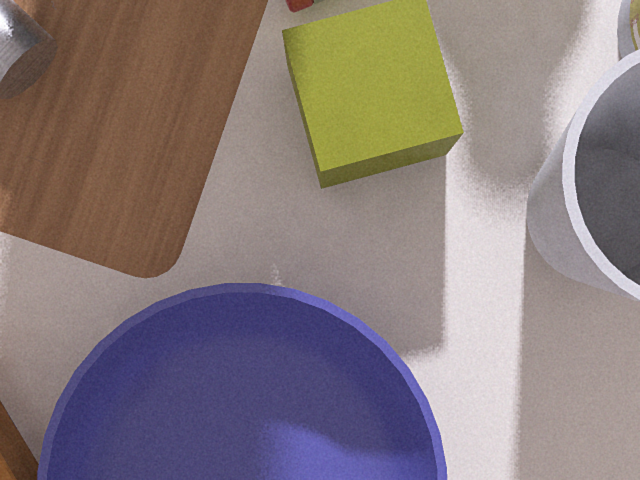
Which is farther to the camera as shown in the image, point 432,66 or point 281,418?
point 281,418

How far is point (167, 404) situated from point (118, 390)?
0.061 feet

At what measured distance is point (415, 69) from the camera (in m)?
0.316

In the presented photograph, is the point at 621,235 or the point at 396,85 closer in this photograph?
the point at 396,85

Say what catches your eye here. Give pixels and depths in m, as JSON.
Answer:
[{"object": "block", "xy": [372, 90], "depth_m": 0.315}]

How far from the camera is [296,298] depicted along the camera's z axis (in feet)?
1.064

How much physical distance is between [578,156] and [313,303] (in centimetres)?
10.7

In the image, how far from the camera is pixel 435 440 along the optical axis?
32.1 cm

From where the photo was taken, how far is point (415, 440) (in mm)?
331

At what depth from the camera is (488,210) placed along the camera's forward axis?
1.174 ft

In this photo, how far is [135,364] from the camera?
338mm

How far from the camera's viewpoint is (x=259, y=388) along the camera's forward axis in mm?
350

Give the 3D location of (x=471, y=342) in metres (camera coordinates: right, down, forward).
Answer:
(0.052, 0.035, 0.355)

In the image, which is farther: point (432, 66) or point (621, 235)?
point (621, 235)

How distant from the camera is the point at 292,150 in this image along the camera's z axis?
1.180ft

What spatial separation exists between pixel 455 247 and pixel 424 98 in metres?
0.064

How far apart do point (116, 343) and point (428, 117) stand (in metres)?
0.120

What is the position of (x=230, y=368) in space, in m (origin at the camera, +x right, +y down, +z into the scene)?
(-0.030, 0.043, 0.349)
